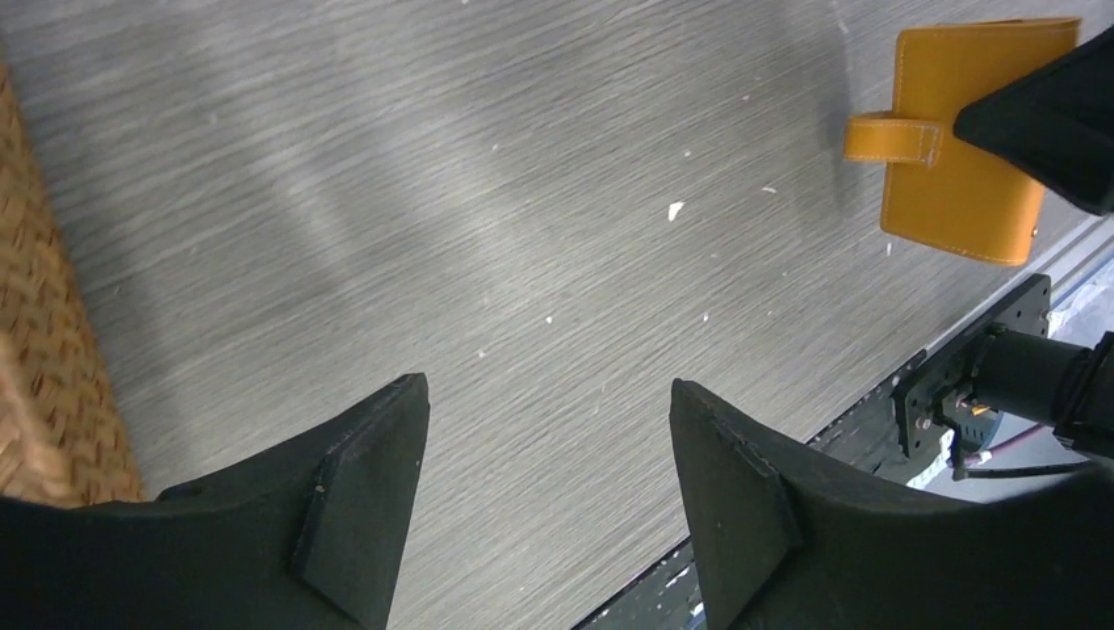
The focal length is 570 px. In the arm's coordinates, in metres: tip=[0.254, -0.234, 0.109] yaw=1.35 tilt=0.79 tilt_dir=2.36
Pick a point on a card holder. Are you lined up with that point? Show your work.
Card holder: pixel (966, 146)
Going straight down, the gripper lands at: (435, 315)
Offset right in the picture: about 0.233 m
Offset up in the picture: about 0.070 m
Picture right, in the arm's axes = (cos(yaw), sin(yaw)) = (cos(1.35), sin(1.35)) = (0.219, 0.976)
Picture up, in the arm's axes = (-sin(yaw), cos(yaw)) = (-0.976, 0.219)
Move = offset right * picture right + offset up * picture up = 0.233 * (0.219, 0.976) + 0.070 * (-0.976, 0.219) = (-0.017, 0.243) m
Goal = tip + move = (0.254, -0.234) + (-0.017, 0.243) = (0.237, 0.009) m
Length of the move = sqrt((-0.017)^2 + 0.243^2) = 0.244 m
Lined up (within 0.02 m)? 0.244 >= 0.02, so no
